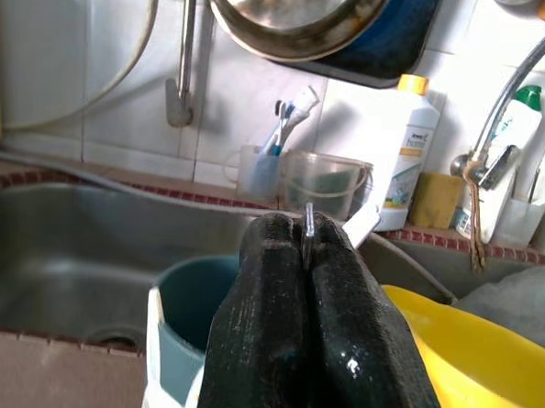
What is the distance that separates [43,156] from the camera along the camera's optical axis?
601 millimetres

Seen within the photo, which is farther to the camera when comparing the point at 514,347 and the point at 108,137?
the point at 108,137

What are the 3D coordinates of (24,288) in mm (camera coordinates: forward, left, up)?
(507, 349, -119)

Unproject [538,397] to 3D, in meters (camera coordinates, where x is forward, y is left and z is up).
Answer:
(0.218, -0.157, -0.114)

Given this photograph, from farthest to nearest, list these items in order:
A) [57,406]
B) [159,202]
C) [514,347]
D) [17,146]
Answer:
[17,146]
[159,202]
[514,347]
[57,406]

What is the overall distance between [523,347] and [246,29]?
486 millimetres

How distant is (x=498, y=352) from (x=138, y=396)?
229 mm

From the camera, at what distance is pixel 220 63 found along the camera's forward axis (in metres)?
0.578

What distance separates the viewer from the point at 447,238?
1.985 feet

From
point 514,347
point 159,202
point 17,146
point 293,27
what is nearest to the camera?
point 514,347

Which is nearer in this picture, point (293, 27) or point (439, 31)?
point (293, 27)

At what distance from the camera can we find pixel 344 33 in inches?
20.04

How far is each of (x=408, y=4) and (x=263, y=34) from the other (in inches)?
8.12

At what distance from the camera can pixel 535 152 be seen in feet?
2.085

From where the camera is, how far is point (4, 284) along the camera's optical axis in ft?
1.592

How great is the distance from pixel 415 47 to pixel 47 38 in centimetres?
55.8

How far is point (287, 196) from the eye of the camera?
1.791ft

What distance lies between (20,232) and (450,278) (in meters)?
0.658

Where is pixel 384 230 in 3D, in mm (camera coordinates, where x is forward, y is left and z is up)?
(567, -173, -41)

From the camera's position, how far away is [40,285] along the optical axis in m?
0.524

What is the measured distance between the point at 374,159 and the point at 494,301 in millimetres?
274

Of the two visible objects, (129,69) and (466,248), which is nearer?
(129,69)

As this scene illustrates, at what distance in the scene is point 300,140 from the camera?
2.034 ft
